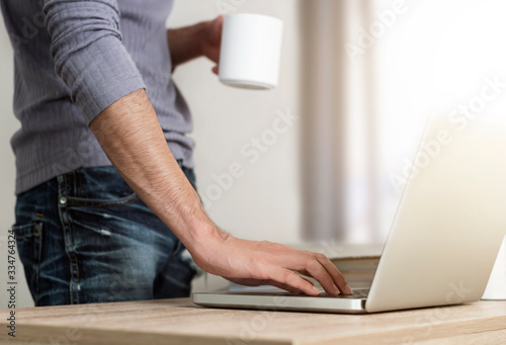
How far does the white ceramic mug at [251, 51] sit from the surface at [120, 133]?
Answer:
37.4 centimetres.
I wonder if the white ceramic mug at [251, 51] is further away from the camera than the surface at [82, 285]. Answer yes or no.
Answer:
Yes.
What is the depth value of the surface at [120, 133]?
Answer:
76.9 centimetres.
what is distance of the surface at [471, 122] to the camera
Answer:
68.0 centimetres.
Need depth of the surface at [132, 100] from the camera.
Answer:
77.8 centimetres.
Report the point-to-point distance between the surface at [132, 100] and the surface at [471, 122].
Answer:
30.7 centimetres.
